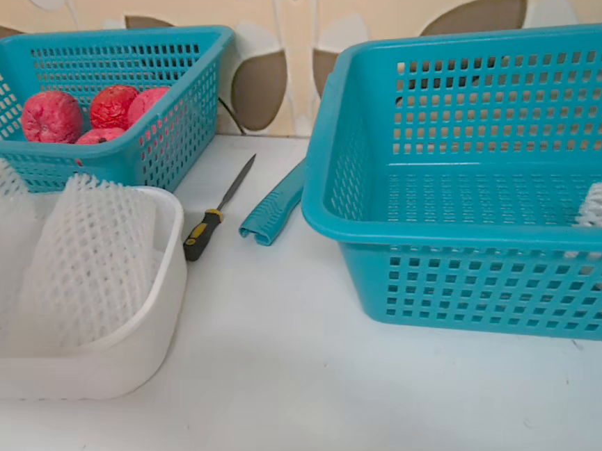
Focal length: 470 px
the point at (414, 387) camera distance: 30 cm
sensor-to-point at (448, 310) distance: 31 cm
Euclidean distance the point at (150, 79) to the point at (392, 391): 46 cm
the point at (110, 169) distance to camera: 37 cm
